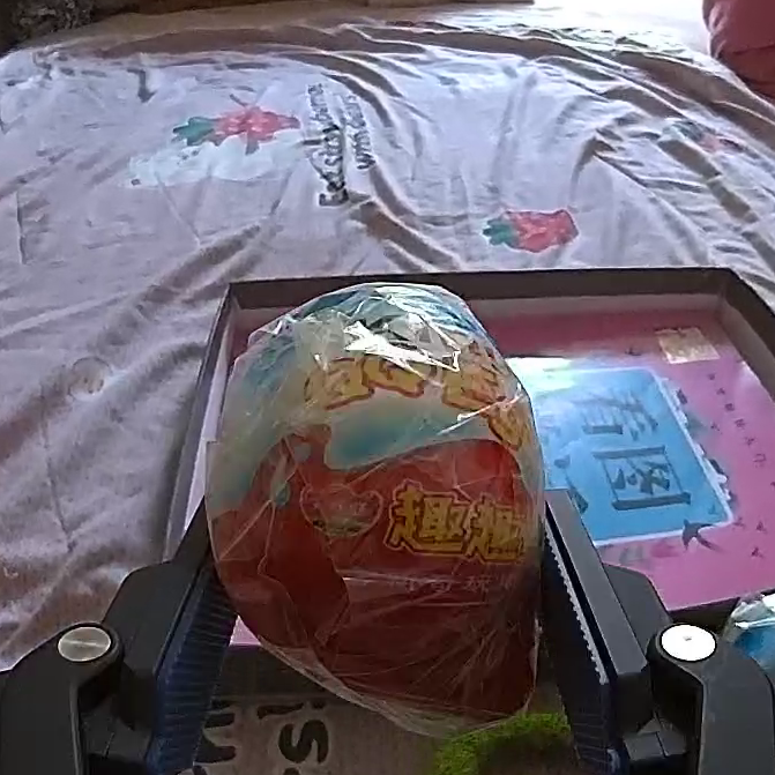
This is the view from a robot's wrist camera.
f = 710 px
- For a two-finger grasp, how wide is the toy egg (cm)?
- Just about 4.7 cm.
